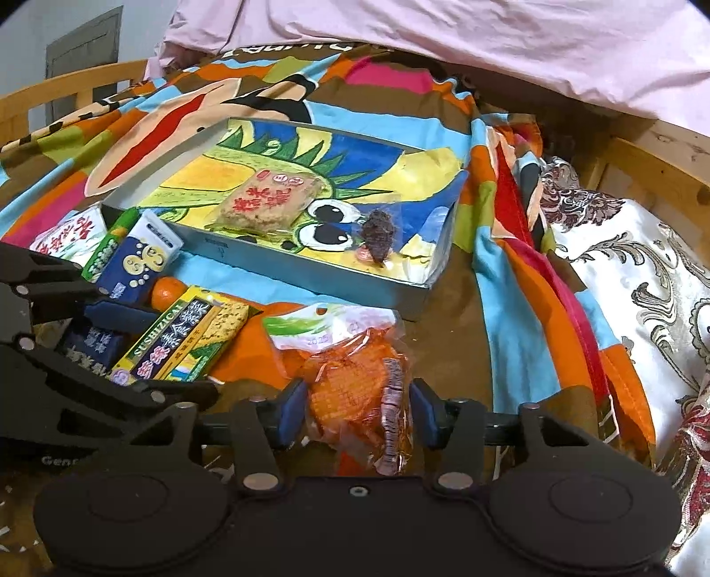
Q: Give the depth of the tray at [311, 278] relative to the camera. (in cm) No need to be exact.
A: 24
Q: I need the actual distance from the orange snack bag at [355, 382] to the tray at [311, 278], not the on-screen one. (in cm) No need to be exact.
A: 12
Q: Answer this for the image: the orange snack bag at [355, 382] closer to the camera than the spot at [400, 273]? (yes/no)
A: yes
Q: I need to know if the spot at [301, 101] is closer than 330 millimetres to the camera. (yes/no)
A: no
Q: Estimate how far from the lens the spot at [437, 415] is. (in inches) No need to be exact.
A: 4
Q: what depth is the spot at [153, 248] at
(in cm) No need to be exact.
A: 21
